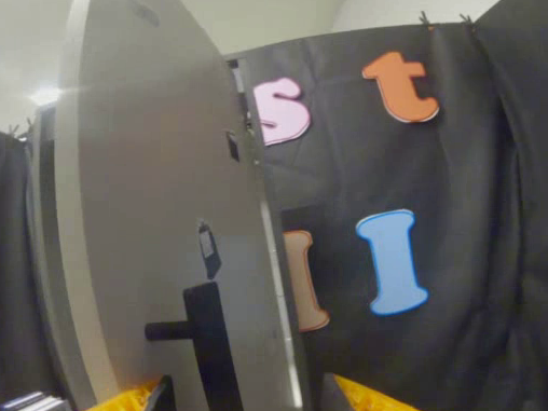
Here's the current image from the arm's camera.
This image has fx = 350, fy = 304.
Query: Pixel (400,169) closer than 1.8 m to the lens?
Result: yep
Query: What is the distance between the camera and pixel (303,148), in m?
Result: 0.973
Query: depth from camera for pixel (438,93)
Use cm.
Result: 89.2
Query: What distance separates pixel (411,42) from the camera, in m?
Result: 0.937
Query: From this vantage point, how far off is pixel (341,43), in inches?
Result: 39.2
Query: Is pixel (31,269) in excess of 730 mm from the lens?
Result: yep
